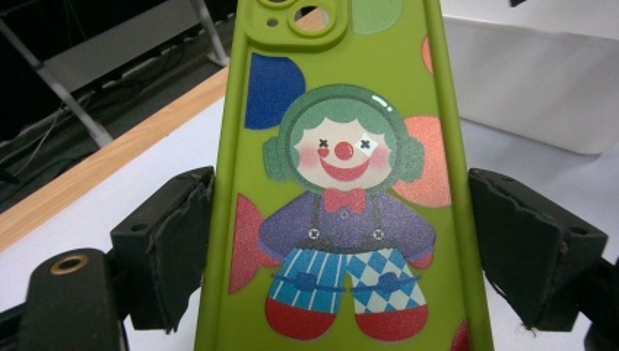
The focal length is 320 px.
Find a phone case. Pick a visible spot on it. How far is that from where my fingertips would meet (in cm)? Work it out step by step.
Where the fingertips would meet: pixel (336, 197), depth ≈ 11.4 cm
Phone case: pixel (345, 266), depth ≈ 8.0 cm
Ahead = object depth − fingertip depth = 8.0 − 11.4 = -3.4 cm
Right of the fingertips ≈ -0.1 cm
Down from the fingertips ≈ 1.5 cm
Distance = √(ahead² + right² + down²) = √((-3.4)² + (-0.1)² + 1.5²) = 3.7 cm
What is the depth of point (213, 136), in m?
0.352
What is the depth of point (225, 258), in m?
0.081
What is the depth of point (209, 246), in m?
0.080
